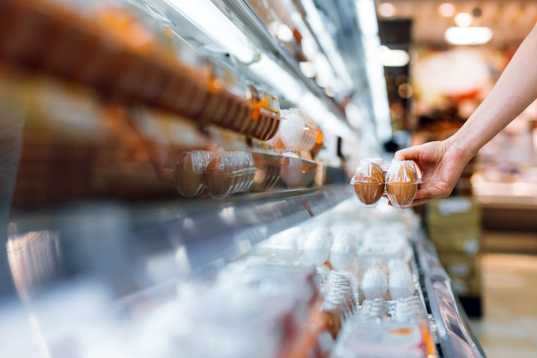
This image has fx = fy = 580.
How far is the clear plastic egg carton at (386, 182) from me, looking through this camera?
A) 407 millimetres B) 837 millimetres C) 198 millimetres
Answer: B)
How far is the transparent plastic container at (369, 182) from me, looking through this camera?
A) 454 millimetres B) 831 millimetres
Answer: B)
